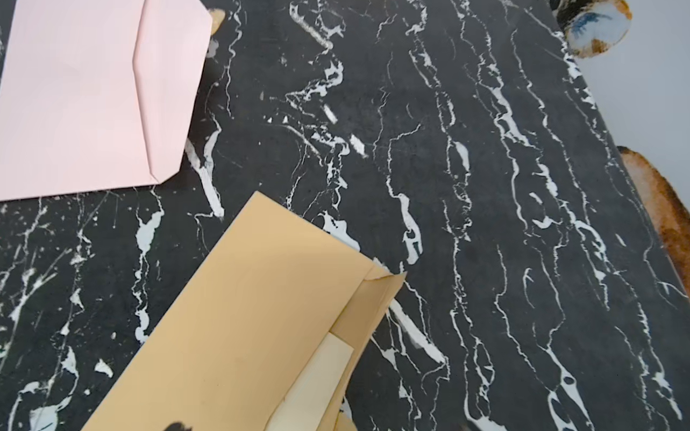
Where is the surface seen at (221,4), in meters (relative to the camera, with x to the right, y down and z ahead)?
(-0.114, -0.178, 0.330)

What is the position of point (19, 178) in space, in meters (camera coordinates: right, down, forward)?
(-0.214, -0.023, 0.225)

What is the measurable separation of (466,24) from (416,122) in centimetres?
14.1

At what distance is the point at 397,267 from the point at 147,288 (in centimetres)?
16.1

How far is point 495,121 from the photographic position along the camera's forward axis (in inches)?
12.91

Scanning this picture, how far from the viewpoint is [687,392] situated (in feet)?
0.816

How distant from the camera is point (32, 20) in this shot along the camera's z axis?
0.284m

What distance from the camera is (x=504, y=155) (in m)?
0.312

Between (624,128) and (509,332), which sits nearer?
(509,332)

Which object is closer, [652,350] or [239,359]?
[239,359]

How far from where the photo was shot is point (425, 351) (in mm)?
227

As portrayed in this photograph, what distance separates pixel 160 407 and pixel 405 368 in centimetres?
14.1

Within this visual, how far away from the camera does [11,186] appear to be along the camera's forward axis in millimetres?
221

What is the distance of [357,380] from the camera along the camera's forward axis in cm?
21.2

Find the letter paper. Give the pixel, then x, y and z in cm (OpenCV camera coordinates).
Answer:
(297, 426), at (-2.7, 10.8, 19.3)

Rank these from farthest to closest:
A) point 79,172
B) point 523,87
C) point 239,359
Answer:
1. point 523,87
2. point 79,172
3. point 239,359

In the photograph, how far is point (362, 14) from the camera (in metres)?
0.360

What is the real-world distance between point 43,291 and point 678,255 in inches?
19.56
